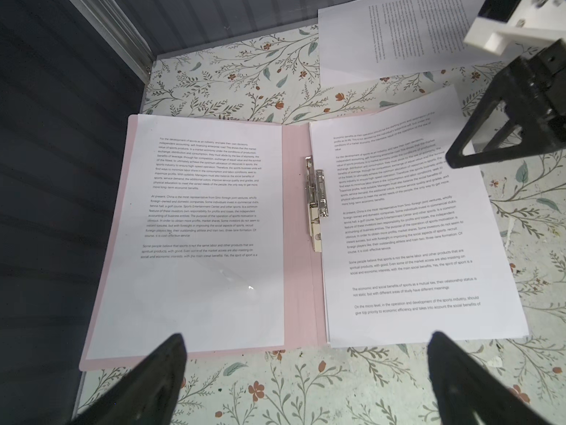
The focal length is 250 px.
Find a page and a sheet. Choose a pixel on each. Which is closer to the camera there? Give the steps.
Page: at (418, 275), depth ≈ 30.1 cm
Sheet: at (398, 32), depth ≈ 44.7 cm
Compare the depths: 30.1 < 44.7
Closer to the camera: page
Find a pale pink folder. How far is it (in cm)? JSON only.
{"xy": [304, 295], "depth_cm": 31.5}
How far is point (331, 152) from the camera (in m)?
0.376
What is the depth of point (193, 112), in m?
0.463
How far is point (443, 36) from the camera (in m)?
0.426
